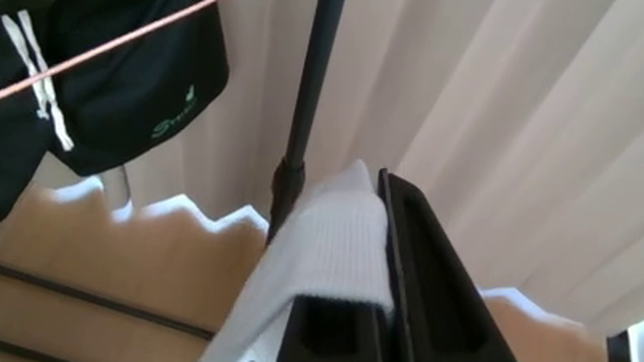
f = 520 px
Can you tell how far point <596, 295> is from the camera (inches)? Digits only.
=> 53.1
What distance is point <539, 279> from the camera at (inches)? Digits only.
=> 54.7
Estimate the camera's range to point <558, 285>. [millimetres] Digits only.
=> 1378
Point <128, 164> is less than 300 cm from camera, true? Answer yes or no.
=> yes
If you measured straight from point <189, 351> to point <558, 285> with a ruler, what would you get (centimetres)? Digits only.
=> 96.8
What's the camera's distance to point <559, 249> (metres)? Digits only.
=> 1.256
